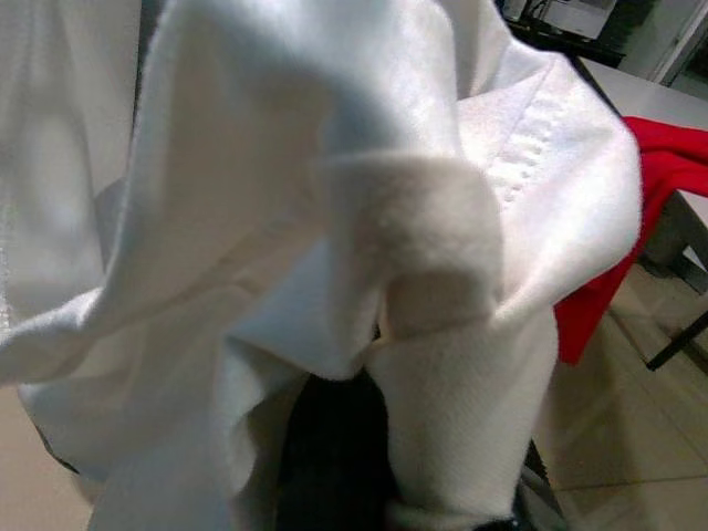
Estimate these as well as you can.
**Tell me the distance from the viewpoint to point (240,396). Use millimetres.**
59

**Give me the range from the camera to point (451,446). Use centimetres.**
5.3

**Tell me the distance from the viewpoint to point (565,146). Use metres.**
0.069

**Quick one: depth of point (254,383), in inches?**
2.3

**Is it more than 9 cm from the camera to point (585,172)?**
No.

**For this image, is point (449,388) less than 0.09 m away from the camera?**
Yes.

